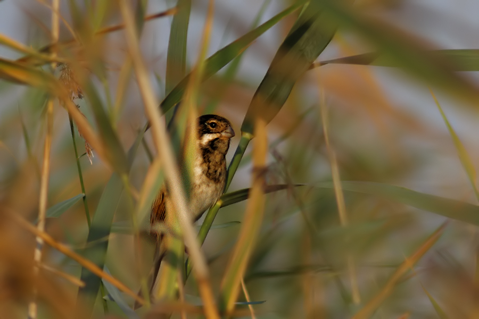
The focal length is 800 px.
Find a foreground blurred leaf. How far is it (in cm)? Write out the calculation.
Location: (248, 224)
Endpoints: (227, 316), (265, 123)
Size in pixels = √((265 - 227)² + (316 - 123)²) = 197 px
Actual size ≈ 11.4 cm
Depth = focal length · actual size / size in pixels = 800 · 11.4 / 197 = 46.3 cm
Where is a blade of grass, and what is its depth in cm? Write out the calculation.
Location: (338, 195)
Endpoints: (318, 79), (357, 304)
Size in pixels = √((357 - 318)² + (304 - 79)²) = 228 px
Actual size ≈ 16.1 cm
Depth = focal length · actual size / size in pixels = 800 · 16.1 / 228 = 56.5 cm
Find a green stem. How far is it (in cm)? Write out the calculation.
Location: (84, 201)
Endpoints: (68, 113), (106, 312)
Size in pixels = √((106 - 68)² + (312 - 113)²) = 203 px
Actual size ≈ 14.1 cm
Depth = focal length · actual size / size in pixels = 800 · 14.1 / 203 = 55.6 cm
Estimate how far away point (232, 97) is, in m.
0.458
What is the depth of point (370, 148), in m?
0.598
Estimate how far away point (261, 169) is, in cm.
46.6
